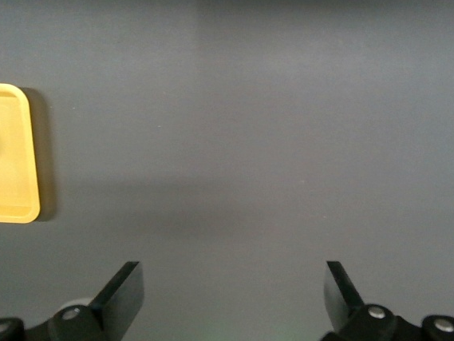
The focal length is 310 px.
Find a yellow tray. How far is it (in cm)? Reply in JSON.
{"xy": [14, 185], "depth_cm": 60.9}
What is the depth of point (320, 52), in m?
0.544
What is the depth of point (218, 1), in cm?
52.9
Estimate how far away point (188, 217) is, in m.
0.619
